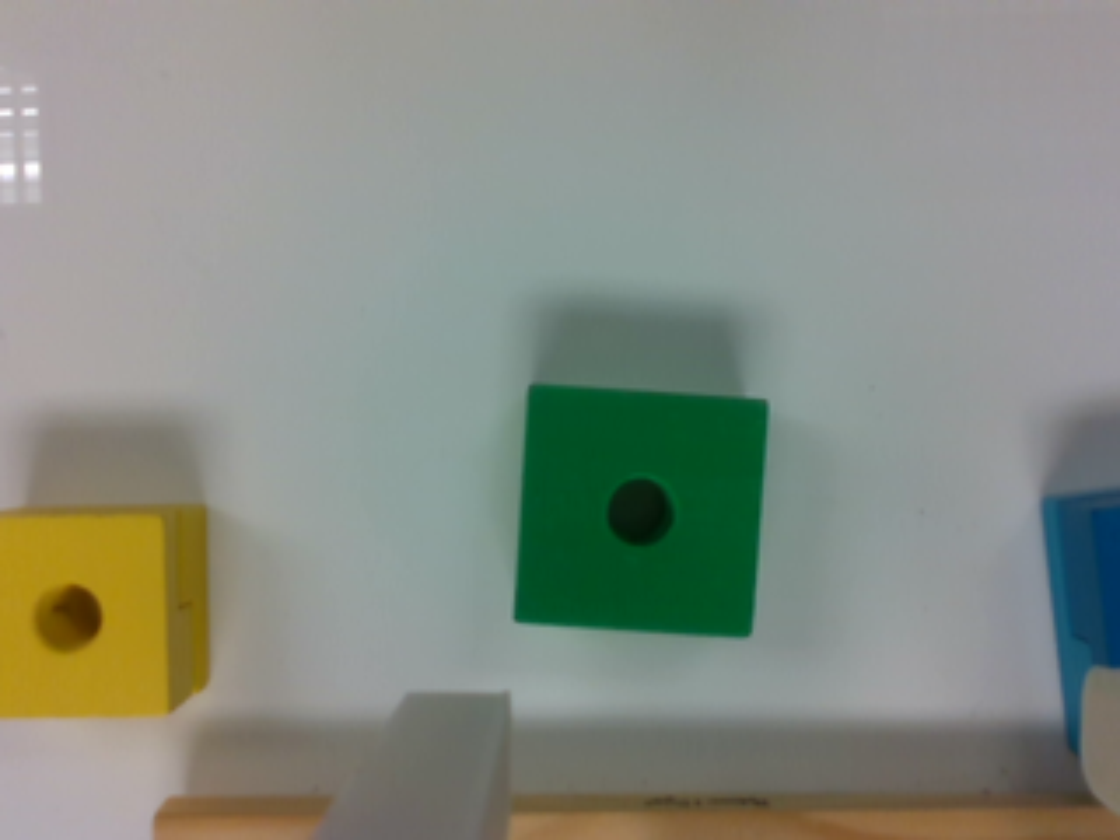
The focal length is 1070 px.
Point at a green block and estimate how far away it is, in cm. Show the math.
Position in the image: (642, 481)
Edge pixels: (521, 503), (759, 518)
Size in the image = √((759 - 521)² + (518 - 503)²) = 238 px
Actual size ≈ 5.9 cm
Depth = focal length × actual size / size in the image = 1070 × 5.9 / 238 = 26.5 cm
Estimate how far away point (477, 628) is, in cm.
29.6
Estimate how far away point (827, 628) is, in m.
0.30
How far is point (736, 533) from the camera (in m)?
0.27
